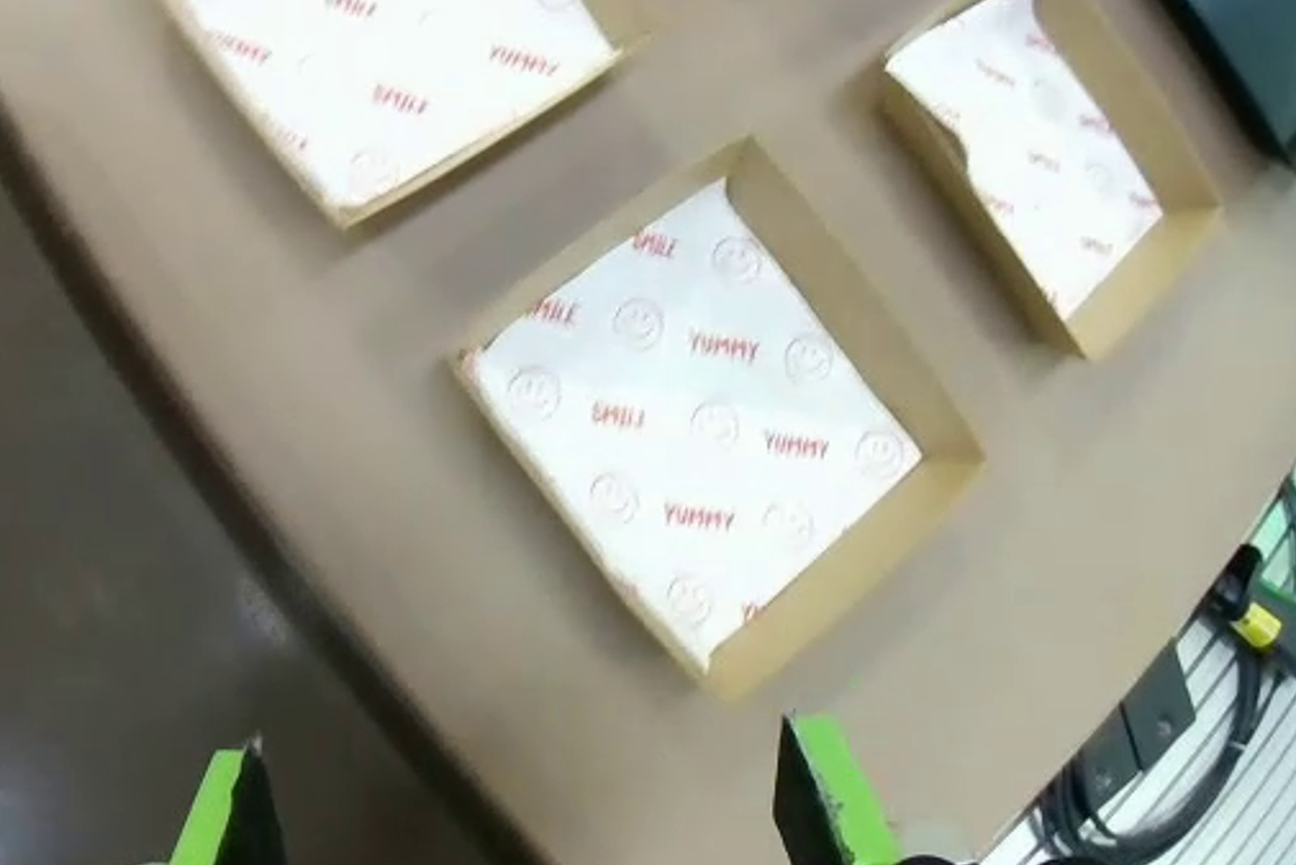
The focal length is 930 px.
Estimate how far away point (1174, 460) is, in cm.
36.2
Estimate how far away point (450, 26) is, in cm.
31.0
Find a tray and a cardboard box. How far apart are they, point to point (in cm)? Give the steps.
Tray: at (16, 596), depth ≈ 27.6 cm
Cardboard box: at (763, 196), depth ≈ 30.8 cm
Offset in the image plane ≈ 28.8 cm
Depth offset = 30.8 − 27.6 = 3.2 cm
Distance = √(offset in the image plane² + depth offset²) = √(28.8² + 3.2²) = 29.0 cm
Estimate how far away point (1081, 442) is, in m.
0.352
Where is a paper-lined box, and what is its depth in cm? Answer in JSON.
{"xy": [1038, 121], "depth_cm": 35.8}
